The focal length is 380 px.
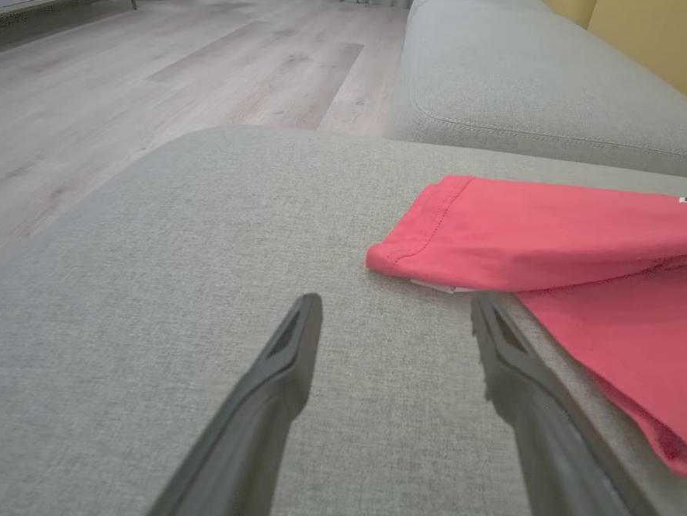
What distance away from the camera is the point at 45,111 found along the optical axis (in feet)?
4.331

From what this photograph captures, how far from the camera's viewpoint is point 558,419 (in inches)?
2.46

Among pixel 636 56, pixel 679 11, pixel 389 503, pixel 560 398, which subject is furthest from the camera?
pixel 636 56

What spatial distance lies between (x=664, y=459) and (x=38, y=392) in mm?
261

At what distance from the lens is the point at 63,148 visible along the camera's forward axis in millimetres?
1139

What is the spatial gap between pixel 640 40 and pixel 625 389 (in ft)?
3.864

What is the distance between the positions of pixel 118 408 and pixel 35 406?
0.037 m

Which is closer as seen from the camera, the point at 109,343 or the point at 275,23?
the point at 109,343

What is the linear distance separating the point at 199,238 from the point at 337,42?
227.4cm

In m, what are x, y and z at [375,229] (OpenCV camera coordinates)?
(0.021, -0.018, 0.249)

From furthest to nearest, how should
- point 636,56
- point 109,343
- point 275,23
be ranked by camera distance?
point 275,23, point 636,56, point 109,343

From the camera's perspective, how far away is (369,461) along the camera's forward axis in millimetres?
144

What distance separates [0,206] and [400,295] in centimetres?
108.7

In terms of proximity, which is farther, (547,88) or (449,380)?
(547,88)

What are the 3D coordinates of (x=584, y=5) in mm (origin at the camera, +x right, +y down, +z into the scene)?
(881, -933, 1287)

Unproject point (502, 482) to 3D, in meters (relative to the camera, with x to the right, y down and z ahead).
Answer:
(0.060, 0.086, 0.135)

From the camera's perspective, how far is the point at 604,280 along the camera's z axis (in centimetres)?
18.3

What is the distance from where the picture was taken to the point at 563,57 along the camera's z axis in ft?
2.252

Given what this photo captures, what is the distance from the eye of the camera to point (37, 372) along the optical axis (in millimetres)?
184

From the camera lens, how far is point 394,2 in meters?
3.138

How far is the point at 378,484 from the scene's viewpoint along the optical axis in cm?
13.8

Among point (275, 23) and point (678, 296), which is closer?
point (678, 296)

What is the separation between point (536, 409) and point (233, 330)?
6.14 inches
